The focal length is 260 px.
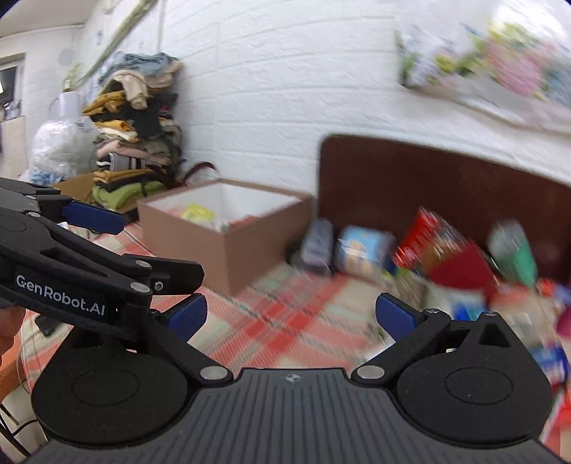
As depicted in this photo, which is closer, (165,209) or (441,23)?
(441,23)

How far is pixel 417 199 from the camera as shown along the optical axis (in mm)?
432

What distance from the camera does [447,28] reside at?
0.27 metres

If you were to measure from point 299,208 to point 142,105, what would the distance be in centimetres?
53.7

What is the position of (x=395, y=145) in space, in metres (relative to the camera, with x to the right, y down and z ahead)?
(0.179, -0.149, 0.427)

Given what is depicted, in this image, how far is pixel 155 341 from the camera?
2.63 inches

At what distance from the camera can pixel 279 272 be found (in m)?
0.50

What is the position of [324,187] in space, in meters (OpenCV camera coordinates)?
(0.064, -0.088, 0.539)

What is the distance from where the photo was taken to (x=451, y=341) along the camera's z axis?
75mm

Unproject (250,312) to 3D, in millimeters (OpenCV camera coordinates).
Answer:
(-65, 126, 393)

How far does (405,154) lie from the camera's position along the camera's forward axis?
16.62 inches

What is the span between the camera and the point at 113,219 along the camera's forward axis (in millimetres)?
170

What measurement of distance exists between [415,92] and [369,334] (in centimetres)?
40.5

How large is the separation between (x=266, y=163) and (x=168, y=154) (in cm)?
34.2

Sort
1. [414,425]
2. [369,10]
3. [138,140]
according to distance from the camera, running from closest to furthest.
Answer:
[414,425]
[369,10]
[138,140]

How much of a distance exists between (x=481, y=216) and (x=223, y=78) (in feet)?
2.19

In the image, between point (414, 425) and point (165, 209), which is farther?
point (165, 209)

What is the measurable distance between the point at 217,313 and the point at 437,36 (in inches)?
21.84

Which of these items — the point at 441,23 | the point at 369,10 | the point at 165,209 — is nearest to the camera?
the point at 441,23

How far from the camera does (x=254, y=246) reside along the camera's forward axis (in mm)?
440

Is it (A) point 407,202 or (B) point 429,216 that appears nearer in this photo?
(B) point 429,216

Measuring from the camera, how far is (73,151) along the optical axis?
32.56 inches

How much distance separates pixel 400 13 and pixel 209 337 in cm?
60.8
